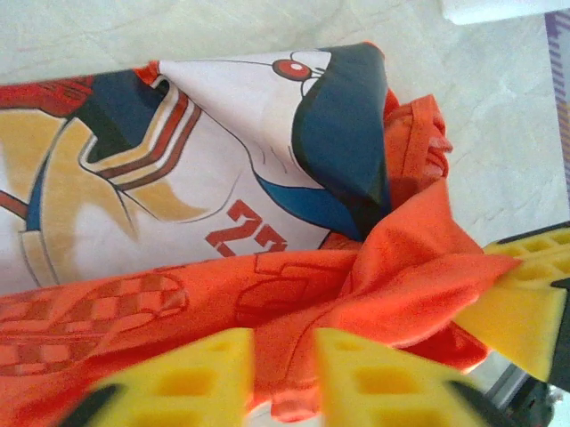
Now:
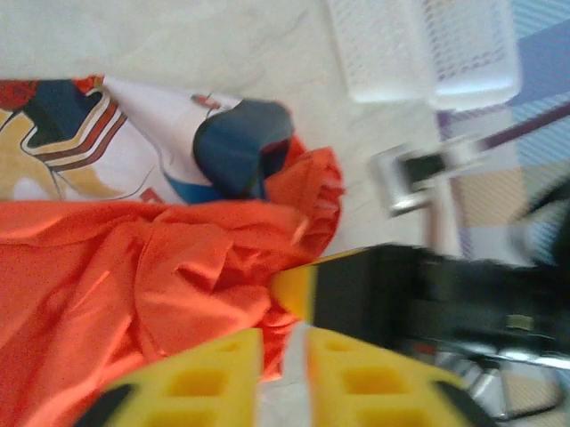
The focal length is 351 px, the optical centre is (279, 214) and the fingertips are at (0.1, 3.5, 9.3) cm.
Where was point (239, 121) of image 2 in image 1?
[340, 91]
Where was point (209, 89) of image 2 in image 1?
[283, 41]
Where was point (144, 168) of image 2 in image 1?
[230, 174]
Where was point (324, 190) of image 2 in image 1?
[430, 154]
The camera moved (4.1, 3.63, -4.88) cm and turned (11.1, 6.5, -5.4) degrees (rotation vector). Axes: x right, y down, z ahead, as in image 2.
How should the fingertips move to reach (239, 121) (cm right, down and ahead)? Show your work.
Same point in image 1: (340, 91)
Lens distortion: small
Without the rotation = (340, 91) rotated by (-11.1, -6.5, 5.4) degrees = (305, 168)
Shift in x = 305 - 239 = 66 px
Pixels from centre = 305 - 279 = 26 px
Depth = (focal length * move right - pixels from centre * move ahead) / shift = (351 * 4.1 - 26 * (-4.88)) / 66 = (1439.1 - (-126.88)) / 66 = 1565.98 / 66 = 23.7 cm
Right of the camera = (x - centre x) * depth / focal length = (239 - 279) * 23.7 / 351 = -2.7 cm
Down from the camera = (y - centre y) * depth / focal length = (121 - 214) * 23.7 / 351 = -6.3 cm
Offset = (right, down, depth) - fingertips = (-2.7, -6.3, 23.7) - (0.1, 3.5, 9.3) = (-2.8, -9.8, 14.4) cm
Between the fingers? no
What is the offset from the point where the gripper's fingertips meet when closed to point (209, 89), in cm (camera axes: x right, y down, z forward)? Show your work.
Same point in image 1: (283, 41)
Lens distortion: small
Without the rotation = (283, 41) rotated by (-11.1, -6.5, 5.4) degrees = (256, 118)
Shift in x = 256 - 209 = 47 px
Pixels from centre = 256 - 279 = -23 px
Depth = (focal length * move right - pixels from centre * move ahead) / shift = (351 * 4.1 - (-23) * (-4.88)) / 47 = (1439.1 - 112.24) / 47 = 1326.86 / 47 = 28.2 cm
Right of the camera = (x - centre x) * depth / focal length = (209 - 279) * 28.2 / 351 = -5.6 cm
Down from the camera = (y - centre y) * depth / focal length = (89 - 214) * 28.2 / 351 = -10.0 cm
Offset = (right, down, depth) - fingertips = (-5.6, -10.0, 28.2) - (0.1, 3.5, 9.3) = (-5.7, -13.5, 18.9) cm
Between the fingers? no
